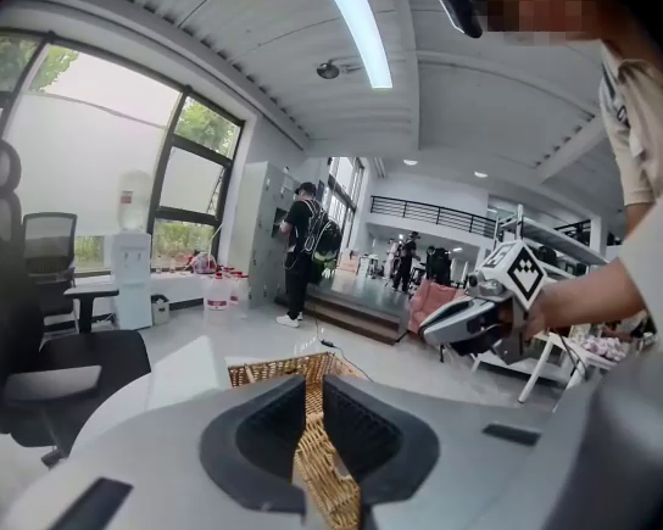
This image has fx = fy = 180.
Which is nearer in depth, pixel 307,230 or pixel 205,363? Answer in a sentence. In this photo, of pixel 307,230 and pixel 205,363, the one closer to the camera is pixel 205,363.
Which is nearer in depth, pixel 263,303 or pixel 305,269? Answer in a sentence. In this photo, of pixel 263,303 and pixel 305,269, the one closer to the camera is pixel 305,269.
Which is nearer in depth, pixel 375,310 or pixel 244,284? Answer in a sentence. In this photo, of pixel 375,310 and pixel 244,284, the one closer to the camera is pixel 244,284.
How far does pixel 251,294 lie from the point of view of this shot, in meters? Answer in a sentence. Along the camera's viewing axis, pixel 251,294 is 2.21 m out.
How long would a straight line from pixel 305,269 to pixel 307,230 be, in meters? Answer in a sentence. Pixel 305,269 and pixel 307,230 sit about 0.42 m from each other.
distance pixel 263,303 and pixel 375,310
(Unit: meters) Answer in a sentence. Measured in 3D, the distance from pixel 263,303 to pixel 375,310 is 1.71 m.
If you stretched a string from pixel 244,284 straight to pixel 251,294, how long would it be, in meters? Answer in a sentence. The real-world distance between pixel 244,284 and pixel 251,294 is approximately 0.26 m.
